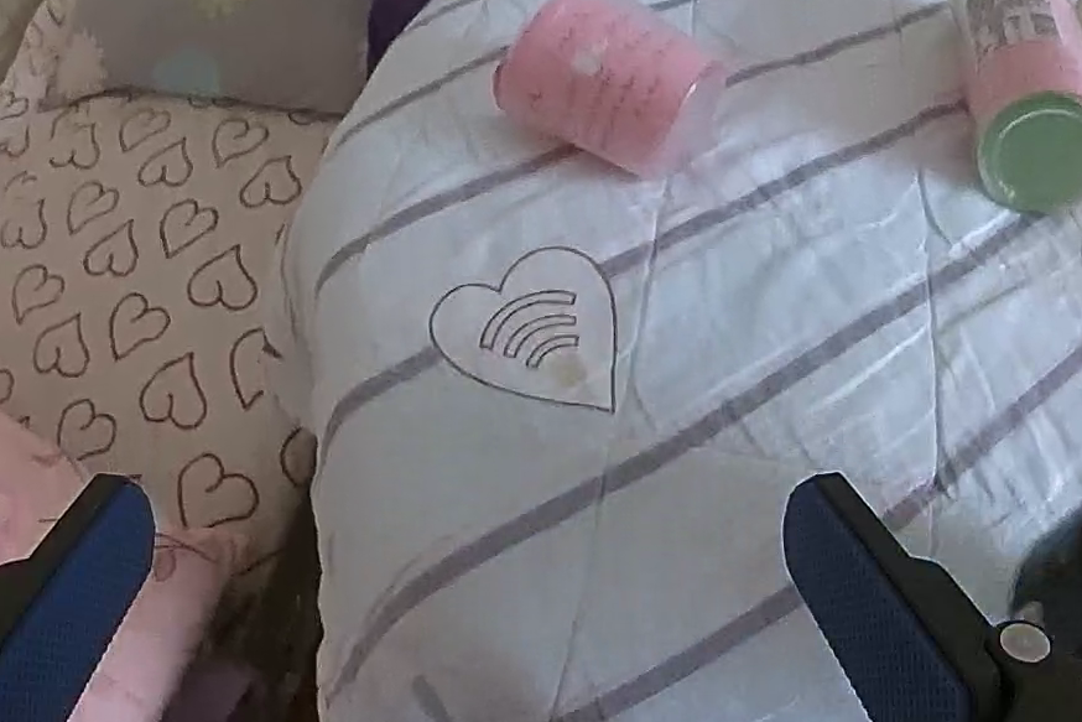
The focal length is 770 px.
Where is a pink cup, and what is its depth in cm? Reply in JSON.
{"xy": [612, 86], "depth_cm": 26.0}
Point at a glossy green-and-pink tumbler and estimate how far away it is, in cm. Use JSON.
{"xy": [1033, 73], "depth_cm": 22.6}
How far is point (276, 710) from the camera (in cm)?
76.6
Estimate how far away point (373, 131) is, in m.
0.329
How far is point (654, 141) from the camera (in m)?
0.265
